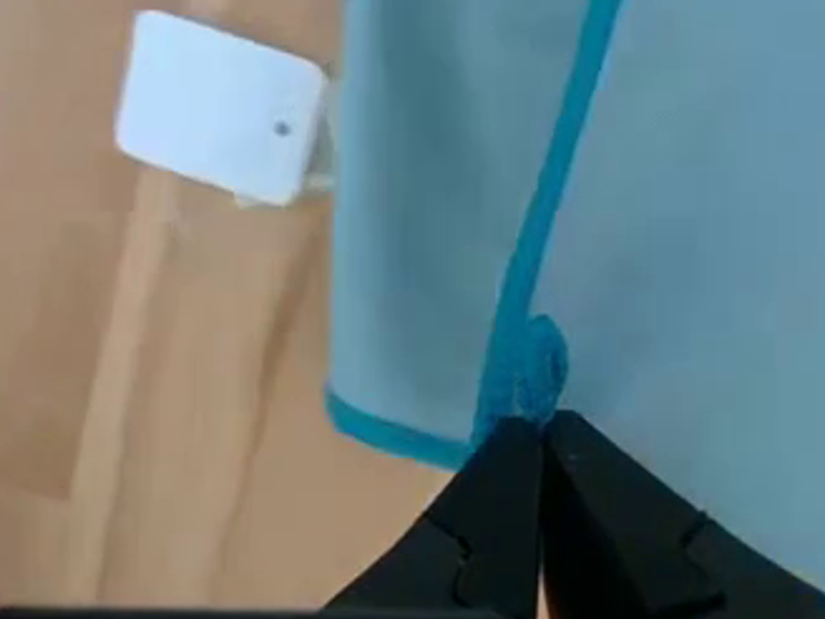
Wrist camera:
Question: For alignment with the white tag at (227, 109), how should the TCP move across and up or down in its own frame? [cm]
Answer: It's 6.7 cm to the left and 3.4 cm up in the gripper's frame.

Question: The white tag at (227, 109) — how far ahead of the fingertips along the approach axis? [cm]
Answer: Still 10.4 cm.

